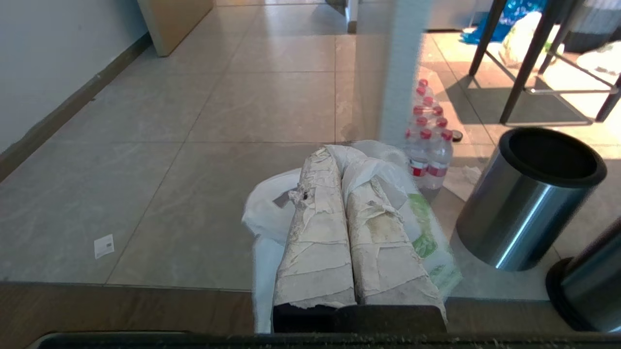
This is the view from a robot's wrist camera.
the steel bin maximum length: 14.7 inches
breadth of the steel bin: 8.4 inches
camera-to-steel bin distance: 26.5 inches
